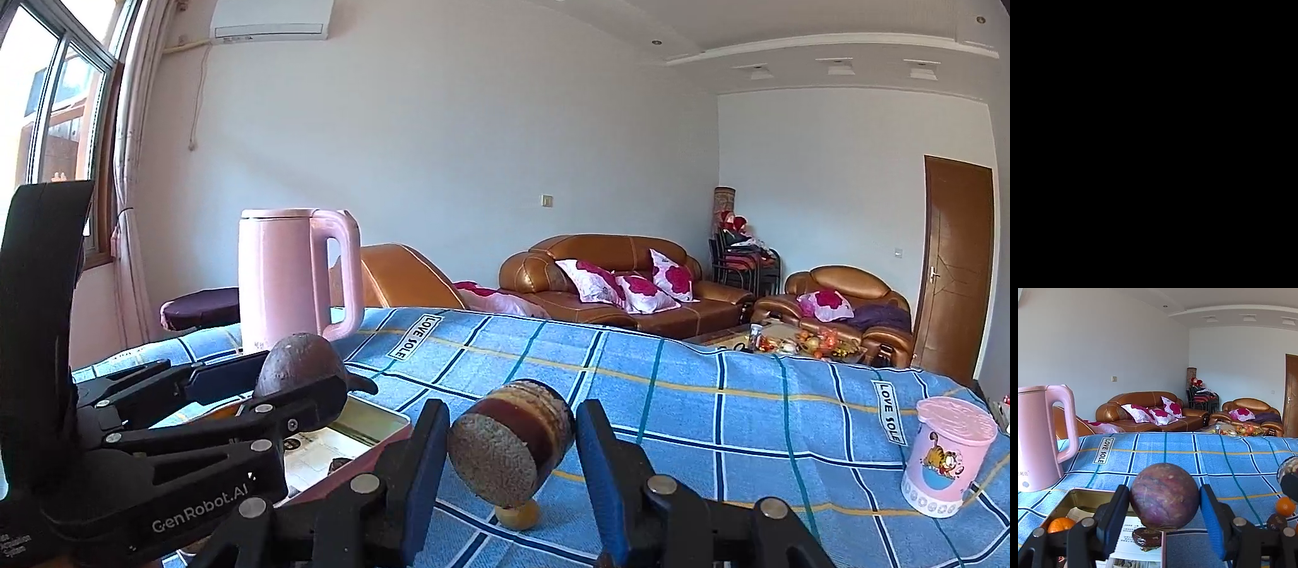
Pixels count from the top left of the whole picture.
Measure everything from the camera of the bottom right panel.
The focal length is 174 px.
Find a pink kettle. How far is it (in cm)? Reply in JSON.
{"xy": [1032, 438], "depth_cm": 27.2}
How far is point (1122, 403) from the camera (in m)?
2.53
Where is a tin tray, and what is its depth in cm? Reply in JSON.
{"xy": [1078, 497], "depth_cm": 24.5}
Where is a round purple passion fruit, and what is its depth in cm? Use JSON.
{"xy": [1165, 500], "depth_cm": 10.0}
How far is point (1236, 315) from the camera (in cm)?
283.1
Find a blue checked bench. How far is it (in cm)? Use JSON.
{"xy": [1225, 460], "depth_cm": 40.9}
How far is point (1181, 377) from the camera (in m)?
4.21
